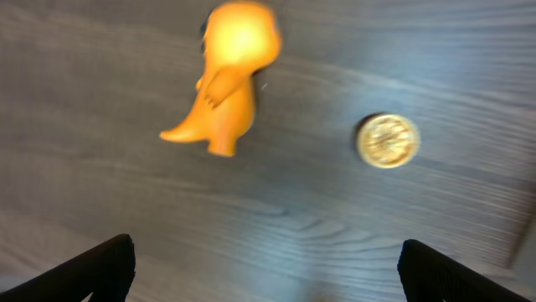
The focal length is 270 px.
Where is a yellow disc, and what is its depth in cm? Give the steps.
Position in the image: (388, 135)
Edges: (388, 114), (388, 168)
Size in the image = 168 - 114 = 54 px
Physical size ≈ 4.9 cm
Depth = focal length × physical size / size in the image = 270 × 4.9 / 54 = 24.5 cm
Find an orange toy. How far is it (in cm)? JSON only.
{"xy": [243, 38], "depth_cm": 22.6}
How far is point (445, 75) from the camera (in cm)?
25.0
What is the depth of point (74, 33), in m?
0.323
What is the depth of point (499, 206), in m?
0.261
